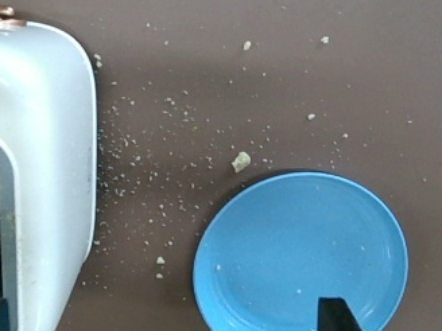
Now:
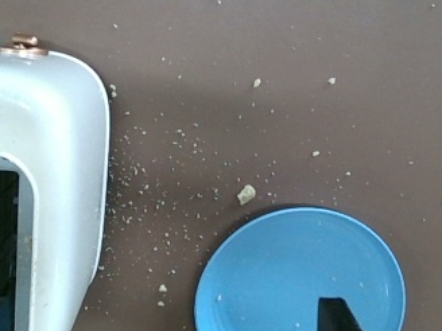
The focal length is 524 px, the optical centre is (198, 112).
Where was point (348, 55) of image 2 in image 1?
[341, 13]
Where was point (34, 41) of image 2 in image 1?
[10, 11]
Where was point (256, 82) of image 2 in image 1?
[246, 45]
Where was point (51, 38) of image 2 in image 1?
[30, 8]
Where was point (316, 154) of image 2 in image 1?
[311, 117]
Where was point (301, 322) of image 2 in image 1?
[302, 288]
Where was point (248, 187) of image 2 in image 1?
[243, 154]
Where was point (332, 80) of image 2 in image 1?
[325, 39]
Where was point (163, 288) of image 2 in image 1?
[161, 260]
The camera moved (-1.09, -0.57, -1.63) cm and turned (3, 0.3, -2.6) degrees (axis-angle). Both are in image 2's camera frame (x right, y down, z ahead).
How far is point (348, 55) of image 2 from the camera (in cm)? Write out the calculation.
Match in image 1: (341, 13)
Lens distortion: small
Corrected for the turn = (341, 13) rotated by (-3, -0.3, 2.6) degrees = (341, 48)
Parallax in x = 341 - 348 = -7 px, too small to triangulate
Depth by eye ≈ 47.3 cm
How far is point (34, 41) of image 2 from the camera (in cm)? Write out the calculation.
Match in image 1: (10, 11)
Lens distortion: small
Corrected for the turn = (10, 11) rotated by (-3, -0.3, 2.6) degrees = (13, 31)
Parallax in x = 13 - 34 = -21 px
Pixels from centre = 13 - 198 = -185 px
Depth = (focal length * move right - pixels from centre * move ahead) / parallax = (524 * (-1.09) - (-185) * (-1.63)) / (-21) = (-571.16 - 301.55) / (-21) = -872.71 / (-21) = 41.6 cm
